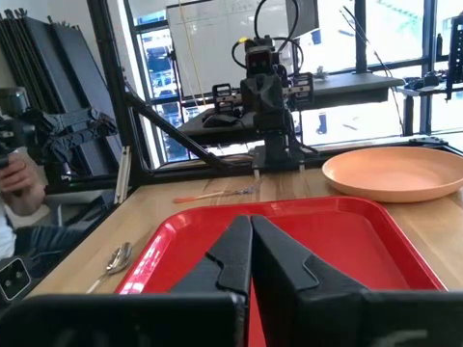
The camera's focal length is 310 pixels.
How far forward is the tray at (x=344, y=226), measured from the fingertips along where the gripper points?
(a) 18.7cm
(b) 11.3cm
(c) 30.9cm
(c)
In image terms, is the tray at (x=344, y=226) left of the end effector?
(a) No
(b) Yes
(a)
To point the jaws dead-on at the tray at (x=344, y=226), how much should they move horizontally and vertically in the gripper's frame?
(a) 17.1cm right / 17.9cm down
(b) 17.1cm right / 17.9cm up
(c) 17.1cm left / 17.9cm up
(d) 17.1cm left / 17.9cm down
(a)
